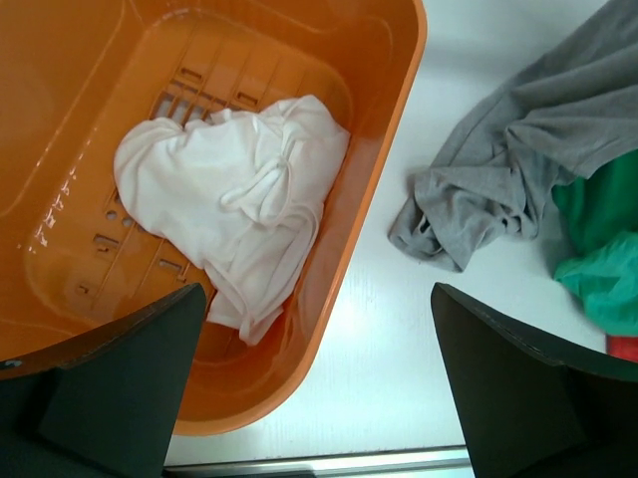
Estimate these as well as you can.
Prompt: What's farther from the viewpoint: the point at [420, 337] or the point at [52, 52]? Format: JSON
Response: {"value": "point at [420, 337]"}

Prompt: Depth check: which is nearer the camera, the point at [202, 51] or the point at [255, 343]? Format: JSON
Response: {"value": "point at [255, 343]"}

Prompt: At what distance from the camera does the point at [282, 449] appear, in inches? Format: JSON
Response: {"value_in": 15.6}

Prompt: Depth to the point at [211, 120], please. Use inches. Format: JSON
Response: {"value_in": 16.1}

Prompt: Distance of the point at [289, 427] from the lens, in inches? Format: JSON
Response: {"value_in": 15.7}

